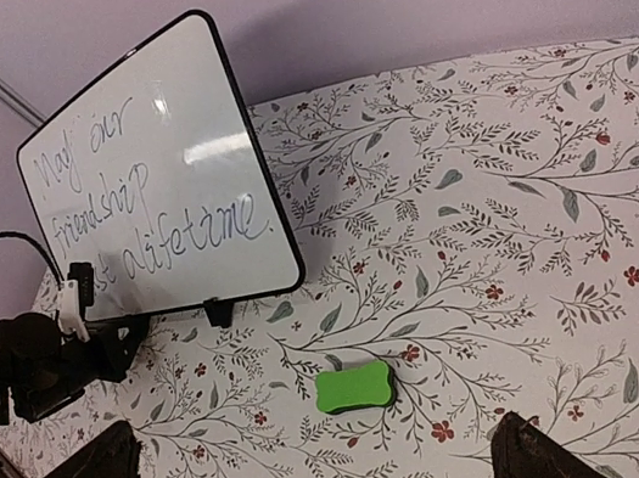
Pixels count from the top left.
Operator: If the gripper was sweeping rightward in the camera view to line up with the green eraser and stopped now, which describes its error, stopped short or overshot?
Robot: stopped short
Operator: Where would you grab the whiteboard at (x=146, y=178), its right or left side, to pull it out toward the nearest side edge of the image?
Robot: left
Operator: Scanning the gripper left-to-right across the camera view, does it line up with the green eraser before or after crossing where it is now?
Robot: after
